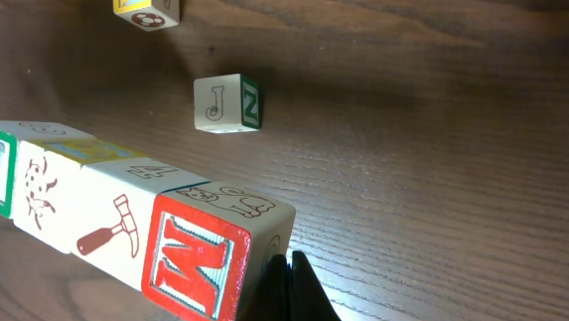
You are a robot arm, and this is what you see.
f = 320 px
From this vantage point, how far off is the hammer picture cube seen at (113,232)?
=> I'd estimate 98 millimetres.
Give the depth of the spot at pixel (92,35) relative to the camera.
=> Depth: 245 millimetres.
Estimate depth: the spot at pixel (238,23).
=> It's 210 millimetres away.
So how much further back is the spot at pixel (63,54) than the spot at pixel (248,97), then?
=> It's 67 millimetres farther away.
Determine whether the spot at pixel (430,146) is located at a distance greater than 100 millimetres from the camera.
=> yep
